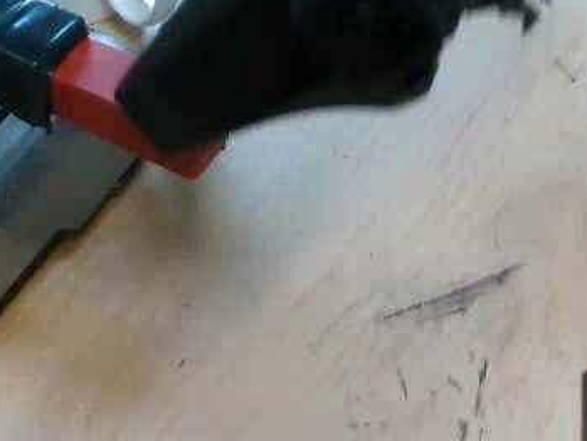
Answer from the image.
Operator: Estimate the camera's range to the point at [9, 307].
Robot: around 401 mm
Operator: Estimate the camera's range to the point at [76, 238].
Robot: around 427 mm
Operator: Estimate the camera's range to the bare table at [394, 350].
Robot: around 406 mm
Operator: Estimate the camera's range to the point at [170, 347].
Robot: around 396 mm
